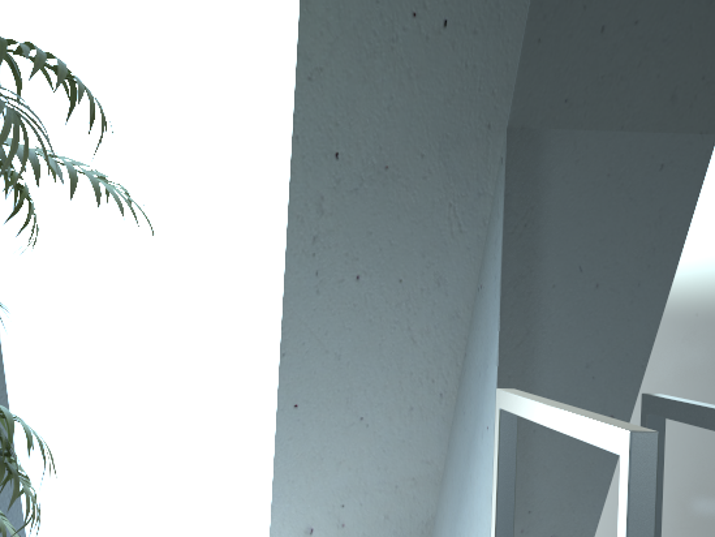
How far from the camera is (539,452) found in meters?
2.04

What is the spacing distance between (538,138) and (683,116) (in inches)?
27.9

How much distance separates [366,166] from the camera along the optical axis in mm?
2466

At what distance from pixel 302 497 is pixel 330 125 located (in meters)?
1.09

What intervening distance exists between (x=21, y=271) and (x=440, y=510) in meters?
1.25

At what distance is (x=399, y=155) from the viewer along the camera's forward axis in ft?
8.06

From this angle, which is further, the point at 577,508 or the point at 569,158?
the point at 569,158

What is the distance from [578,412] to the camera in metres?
1.40

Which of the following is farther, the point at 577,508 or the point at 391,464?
the point at 391,464

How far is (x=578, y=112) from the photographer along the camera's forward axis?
1902mm

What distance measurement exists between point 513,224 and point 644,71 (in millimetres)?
747

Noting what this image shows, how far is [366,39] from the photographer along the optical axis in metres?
2.30

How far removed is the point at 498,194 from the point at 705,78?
110 cm

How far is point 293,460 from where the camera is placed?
116 inches

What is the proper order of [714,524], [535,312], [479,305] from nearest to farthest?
1. [714,524]
2. [535,312]
3. [479,305]

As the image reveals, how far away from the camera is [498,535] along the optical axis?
1780 mm

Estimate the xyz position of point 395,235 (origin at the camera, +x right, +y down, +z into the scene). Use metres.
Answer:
(0.08, -0.07, 2.57)

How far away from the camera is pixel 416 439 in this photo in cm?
292

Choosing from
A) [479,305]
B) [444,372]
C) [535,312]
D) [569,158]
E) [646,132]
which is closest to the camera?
[646,132]

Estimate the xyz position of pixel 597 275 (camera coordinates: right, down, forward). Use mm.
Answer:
(355, 12, 1764)

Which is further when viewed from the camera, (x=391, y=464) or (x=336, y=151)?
(x=391, y=464)

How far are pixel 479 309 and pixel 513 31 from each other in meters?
0.63

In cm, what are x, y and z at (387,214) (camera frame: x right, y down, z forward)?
(6, -12, 254)
